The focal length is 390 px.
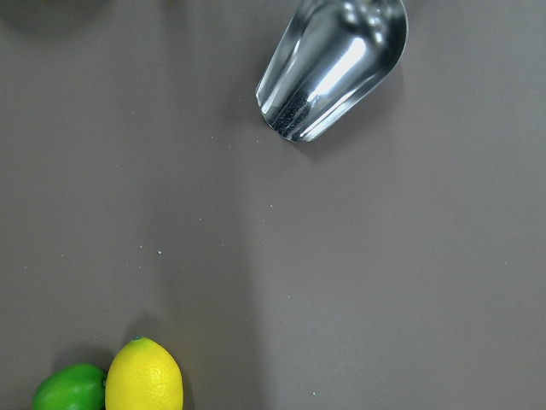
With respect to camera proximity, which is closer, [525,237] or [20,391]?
[525,237]

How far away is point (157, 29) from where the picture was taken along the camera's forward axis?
0.386m

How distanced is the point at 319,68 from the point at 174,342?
291 mm

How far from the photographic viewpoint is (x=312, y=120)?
13.89 inches

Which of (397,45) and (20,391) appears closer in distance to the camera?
(397,45)

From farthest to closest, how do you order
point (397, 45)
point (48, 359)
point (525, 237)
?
point (48, 359) → point (525, 237) → point (397, 45)

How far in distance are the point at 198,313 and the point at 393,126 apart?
256mm

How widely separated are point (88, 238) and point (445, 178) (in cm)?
34.8

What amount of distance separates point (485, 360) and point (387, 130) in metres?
0.229

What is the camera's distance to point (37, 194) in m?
0.397

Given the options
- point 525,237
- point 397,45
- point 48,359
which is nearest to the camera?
point 397,45

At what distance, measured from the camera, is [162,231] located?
1.264 ft

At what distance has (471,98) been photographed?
35.9cm

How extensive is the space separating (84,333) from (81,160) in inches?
6.80

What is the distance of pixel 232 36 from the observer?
38.0 cm

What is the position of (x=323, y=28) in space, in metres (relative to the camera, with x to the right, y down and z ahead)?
(0.043, -0.152, 0.343)

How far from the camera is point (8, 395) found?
0.400 meters

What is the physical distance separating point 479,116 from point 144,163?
31.7 cm

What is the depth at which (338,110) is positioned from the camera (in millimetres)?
346

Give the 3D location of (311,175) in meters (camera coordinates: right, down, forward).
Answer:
(0.036, -0.027, 0.372)

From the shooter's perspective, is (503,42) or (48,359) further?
(48,359)

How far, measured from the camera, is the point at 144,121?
0.387 metres

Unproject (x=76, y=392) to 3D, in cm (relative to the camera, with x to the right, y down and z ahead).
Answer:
(-17.6, 16.8, 35.0)
